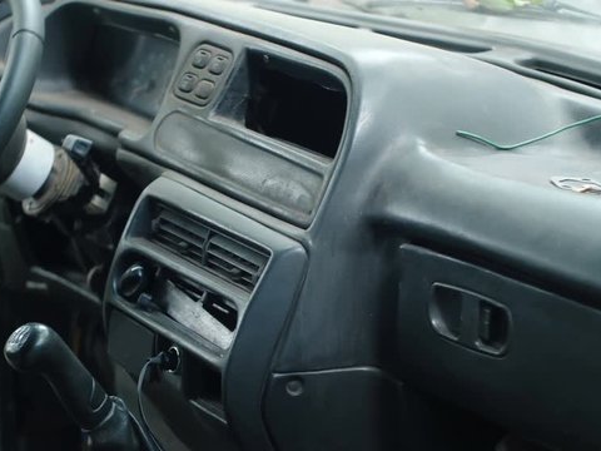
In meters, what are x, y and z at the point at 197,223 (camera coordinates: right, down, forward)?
(-0.14, 0.00, 1.48)

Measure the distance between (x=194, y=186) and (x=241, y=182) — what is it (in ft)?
0.27

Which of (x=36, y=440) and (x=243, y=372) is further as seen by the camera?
(x=36, y=440)

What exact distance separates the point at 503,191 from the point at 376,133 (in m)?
0.19

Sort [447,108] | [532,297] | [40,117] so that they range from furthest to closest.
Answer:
1. [40,117]
2. [447,108]
3. [532,297]

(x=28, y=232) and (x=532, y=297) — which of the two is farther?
(x=28, y=232)

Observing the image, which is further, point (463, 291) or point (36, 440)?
point (36, 440)

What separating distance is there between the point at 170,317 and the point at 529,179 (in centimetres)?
53

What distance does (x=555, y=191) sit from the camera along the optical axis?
121 cm

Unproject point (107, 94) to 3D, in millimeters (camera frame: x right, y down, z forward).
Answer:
(-356, -241, 2016)

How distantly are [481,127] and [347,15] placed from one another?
2.29ft

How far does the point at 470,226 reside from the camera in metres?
1.24

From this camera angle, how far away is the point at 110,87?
6.60ft

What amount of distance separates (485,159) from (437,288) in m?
0.17

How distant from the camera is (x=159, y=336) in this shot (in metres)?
1.49

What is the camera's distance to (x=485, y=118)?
143cm

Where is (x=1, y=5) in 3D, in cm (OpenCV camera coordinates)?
(-61, -45, 221)

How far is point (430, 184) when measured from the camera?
1298mm

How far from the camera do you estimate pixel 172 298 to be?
59.5 inches

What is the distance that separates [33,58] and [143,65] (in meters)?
0.48

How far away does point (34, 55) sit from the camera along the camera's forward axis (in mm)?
1462

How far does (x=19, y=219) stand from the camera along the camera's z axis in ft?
6.67

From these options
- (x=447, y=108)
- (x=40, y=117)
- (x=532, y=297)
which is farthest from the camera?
(x=40, y=117)
